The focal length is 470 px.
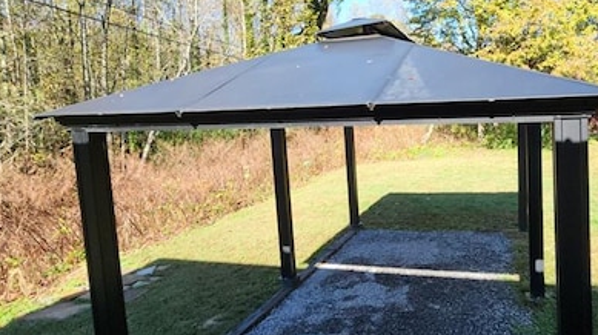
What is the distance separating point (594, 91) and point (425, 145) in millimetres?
12816

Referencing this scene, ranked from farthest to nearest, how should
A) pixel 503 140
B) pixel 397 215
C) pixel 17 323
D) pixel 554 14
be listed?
1. pixel 503 140
2. pixel 554 14
3. pixel 397 215
4. pixel 17 323

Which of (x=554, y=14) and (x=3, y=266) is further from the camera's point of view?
(x=554, y=14)

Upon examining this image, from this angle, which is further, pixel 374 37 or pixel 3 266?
pixel 3 266

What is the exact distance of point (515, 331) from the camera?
135 inches

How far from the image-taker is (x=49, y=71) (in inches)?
371

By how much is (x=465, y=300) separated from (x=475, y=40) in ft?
35.9

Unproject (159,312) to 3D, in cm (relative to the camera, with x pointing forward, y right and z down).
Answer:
(453, -123, 130)

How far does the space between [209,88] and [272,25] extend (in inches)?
502

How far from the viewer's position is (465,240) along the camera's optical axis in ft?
19.2

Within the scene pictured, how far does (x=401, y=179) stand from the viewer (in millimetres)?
10372

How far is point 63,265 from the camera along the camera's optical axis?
5997mm

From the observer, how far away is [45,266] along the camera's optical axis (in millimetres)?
5826

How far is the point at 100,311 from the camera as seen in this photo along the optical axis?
2869 millimetres

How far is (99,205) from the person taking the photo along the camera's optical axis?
276 cm

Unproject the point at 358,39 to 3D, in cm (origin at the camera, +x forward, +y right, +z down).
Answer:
(380, 50, -105)

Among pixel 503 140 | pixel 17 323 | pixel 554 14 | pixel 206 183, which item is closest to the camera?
pixel 17 323

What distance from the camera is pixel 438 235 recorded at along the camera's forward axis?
615cm

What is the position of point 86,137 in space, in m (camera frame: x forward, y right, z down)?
(2.67, -1.11, -0.16)

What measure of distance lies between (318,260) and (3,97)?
563 centimetres

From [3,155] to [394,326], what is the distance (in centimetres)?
721

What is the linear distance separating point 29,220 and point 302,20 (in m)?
10.9

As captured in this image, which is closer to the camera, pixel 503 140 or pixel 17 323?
pixel 17 323
